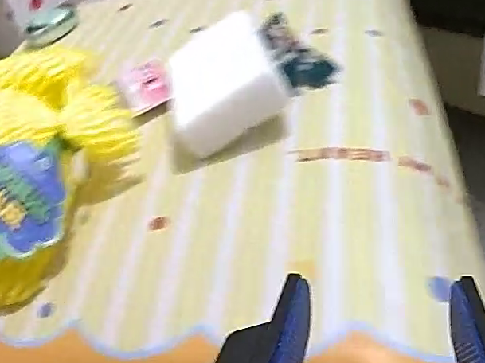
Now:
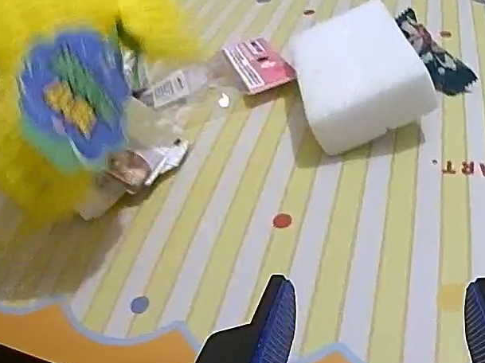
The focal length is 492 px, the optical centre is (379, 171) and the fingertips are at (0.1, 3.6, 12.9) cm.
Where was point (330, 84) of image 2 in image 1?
[194, 96]
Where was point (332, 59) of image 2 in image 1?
[198, 72]
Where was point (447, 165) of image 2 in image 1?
[305, 154]
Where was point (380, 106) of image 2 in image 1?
[233, 108]
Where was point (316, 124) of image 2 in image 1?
[183, 133]
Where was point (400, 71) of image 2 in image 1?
[250, 74]
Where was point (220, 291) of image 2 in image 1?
[107, 291]
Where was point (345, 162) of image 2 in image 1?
[216, 163]
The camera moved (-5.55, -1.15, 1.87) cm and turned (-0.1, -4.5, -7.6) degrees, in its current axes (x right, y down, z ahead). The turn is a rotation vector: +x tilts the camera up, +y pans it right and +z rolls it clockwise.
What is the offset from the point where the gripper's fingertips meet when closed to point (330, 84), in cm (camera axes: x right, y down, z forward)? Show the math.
Same point in image 1: (194, 96)
Lens distortion: too large to triangulate
Estimated depth ≈ 26.8 cm
Right of the camera = (x - centre x) * depth / focal length = (330 - 379) * 26.8 / 492 = -2.7 cm
Down from the camera = (y - centre y) * depth / focal length = (84 - 171) * 26.8 / 492 = -4.7 cm
From the fingertips = (right, down, depth) - fingertips = (-2.7, -4.7, 26.8) - (0.1, 3.6, 12.9) = (-2.8, -8.3, 13.9) cm
Between the fingers? no
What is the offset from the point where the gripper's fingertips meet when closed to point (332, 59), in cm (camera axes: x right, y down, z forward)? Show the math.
Same point in image 1: (198, 72)
Lens distortion: too large to triangulate
Estimated depth ≈ 28.2 cm
Right of the camera ≈ -2.8 cm
Down from the camera ≈ -6.6 cm
From the fingertips = (right, down, depth) - fingertips = (-2.8, -6.6, 28.2) - (0.1, 3.6, 12.9) = (-2.9, -10.2, 15.3) cm
Between the fingers? no
